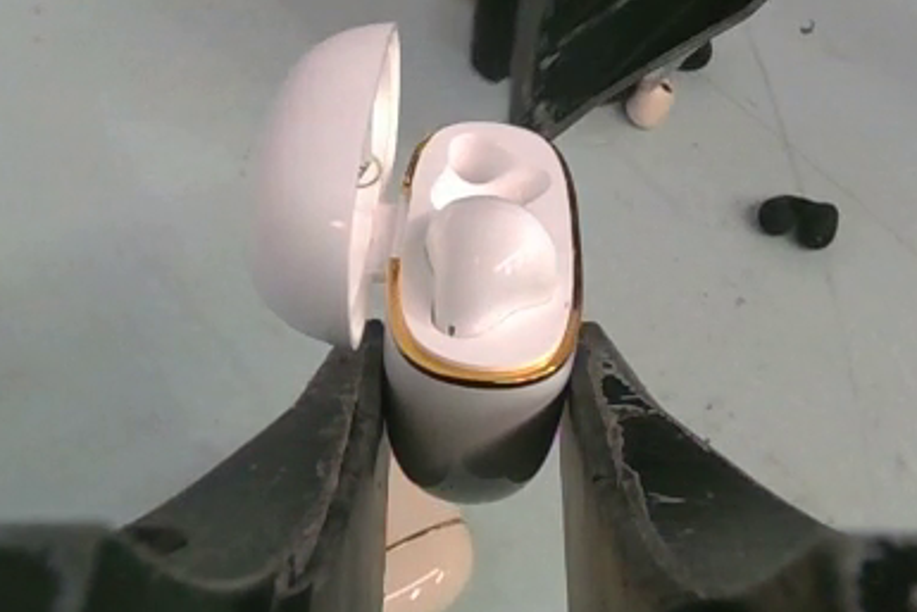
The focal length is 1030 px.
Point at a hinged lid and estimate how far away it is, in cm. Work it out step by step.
Pixel: (332, 122)
Opposite edges: (256, 176), (382, 186)
Span in the image = sqrt((382 - 256)**2 + (186 - 176)**2) = 126 px
Actual span ~ 1.4 cm
Distance = focal length * actual span / span in the image = 1030 * 1.4 / 126 = 11.4 cm
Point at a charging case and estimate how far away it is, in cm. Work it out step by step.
Pixel: (465, 241)
Opposite edges: (289, 77), (558, 407)
Span in the image = sqrt((558 - 289)**2 + (407 - 77)**2) = 426 px
Actual span ~ 4.9 cm
Distance = focal length * actual span / span in the image = 1030 * 4.9 / 426 = 11.8 cm
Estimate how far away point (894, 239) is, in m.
0.366
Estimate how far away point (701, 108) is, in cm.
39.1
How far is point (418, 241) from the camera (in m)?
0.120
